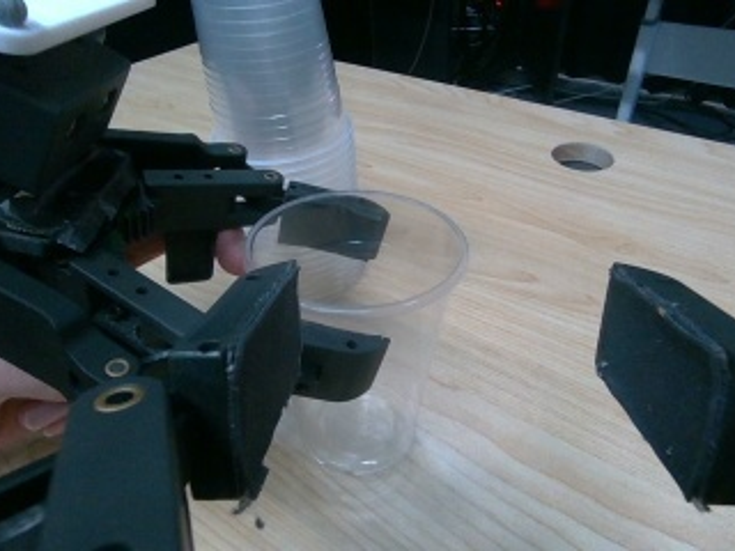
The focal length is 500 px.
(1) From the camera, how far is the spot at pixel (430, 210)?
Solution: The range from the camera to the spot at pixel (430, 210) is 18.5 cm.
(2) I need to know: is the spot at pixel (345, 352) over 5.9 cm from the camera? Answer yes or no.
Solution: yes
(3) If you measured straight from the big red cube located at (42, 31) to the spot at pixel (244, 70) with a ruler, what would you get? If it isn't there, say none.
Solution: none
(4) Judging from the image, how far is the cup located at (405, 322) from the spot at pixel (40, 115)? If it isn't there, say none.
Solution: Going straight from the cup located at (405, 322) to the spot at pixel (40, 115) covers 10.8 cm.
